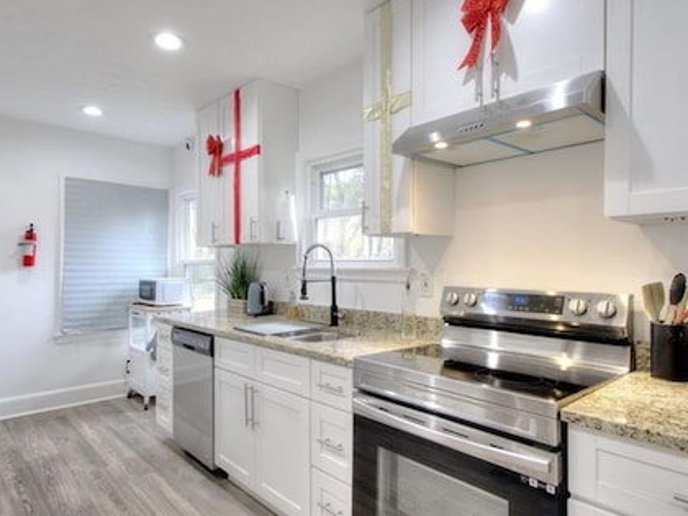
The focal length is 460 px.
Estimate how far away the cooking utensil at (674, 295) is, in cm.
148.1
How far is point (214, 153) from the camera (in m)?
3.471
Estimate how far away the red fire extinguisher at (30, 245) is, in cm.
398.5
